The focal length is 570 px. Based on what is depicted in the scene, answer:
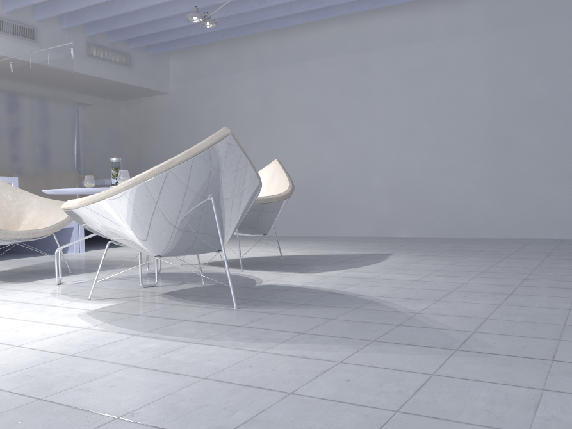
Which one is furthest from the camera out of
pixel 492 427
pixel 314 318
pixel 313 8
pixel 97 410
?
pixel 313 8

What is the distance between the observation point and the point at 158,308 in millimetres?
2387

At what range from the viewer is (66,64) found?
532cm

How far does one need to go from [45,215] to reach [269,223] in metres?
1.51

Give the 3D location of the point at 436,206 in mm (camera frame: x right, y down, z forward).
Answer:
(1638, -87, 6229)

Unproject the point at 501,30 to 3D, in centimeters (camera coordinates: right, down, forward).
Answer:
(220, -188, 585)

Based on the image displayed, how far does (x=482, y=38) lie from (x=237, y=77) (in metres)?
3.06

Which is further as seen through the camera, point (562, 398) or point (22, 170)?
point (22, 170)

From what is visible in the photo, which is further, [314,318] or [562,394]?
[314,318]

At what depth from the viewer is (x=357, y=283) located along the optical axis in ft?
9.73

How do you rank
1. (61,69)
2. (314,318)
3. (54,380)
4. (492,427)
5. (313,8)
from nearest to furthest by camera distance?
1. (492,427)
2. (54,380)
3. (314,318)
4. (61,69)
5. (313,8)

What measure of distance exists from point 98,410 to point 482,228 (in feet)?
17.7

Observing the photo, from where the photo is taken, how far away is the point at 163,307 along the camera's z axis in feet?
7.92

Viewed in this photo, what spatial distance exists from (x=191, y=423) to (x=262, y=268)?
2.60m

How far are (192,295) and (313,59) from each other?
4819mm

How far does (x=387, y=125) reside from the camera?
6466 mm

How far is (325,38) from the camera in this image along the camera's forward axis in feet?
22.3

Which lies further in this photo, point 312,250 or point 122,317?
point 312,250

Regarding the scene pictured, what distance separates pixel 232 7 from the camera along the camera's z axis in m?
6.06

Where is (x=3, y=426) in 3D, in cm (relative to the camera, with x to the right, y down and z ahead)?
(-57, 43, 114)

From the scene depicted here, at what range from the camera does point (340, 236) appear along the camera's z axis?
6745 millimetres

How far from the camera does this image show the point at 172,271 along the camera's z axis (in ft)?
12.0

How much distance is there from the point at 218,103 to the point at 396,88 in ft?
8.07
